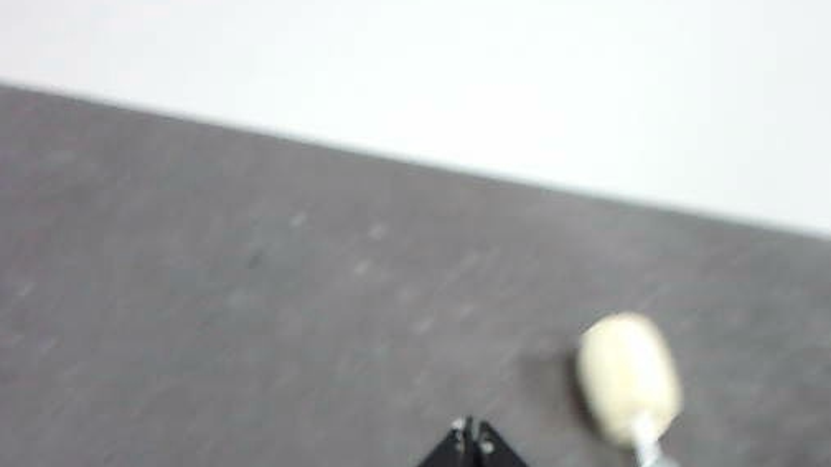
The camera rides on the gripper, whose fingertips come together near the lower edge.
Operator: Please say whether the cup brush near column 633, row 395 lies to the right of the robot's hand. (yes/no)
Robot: Yes.
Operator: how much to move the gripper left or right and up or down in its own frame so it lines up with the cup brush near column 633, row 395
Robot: 9.3 centimetres to the right / 13.3 centimetres down.
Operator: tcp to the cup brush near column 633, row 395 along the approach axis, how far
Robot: 27.1 centimetres.
